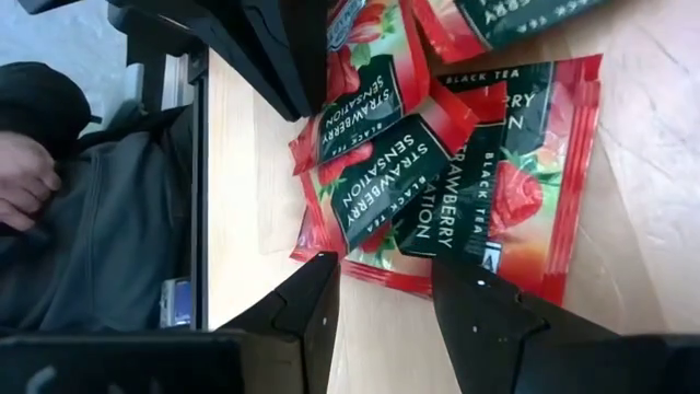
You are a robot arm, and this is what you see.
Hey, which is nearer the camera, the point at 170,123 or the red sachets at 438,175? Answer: The red sachets at 438,175
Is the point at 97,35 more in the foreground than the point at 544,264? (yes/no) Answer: No
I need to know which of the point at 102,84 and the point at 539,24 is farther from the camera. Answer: The point at 102,84
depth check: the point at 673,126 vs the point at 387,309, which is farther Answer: The point at 387,309
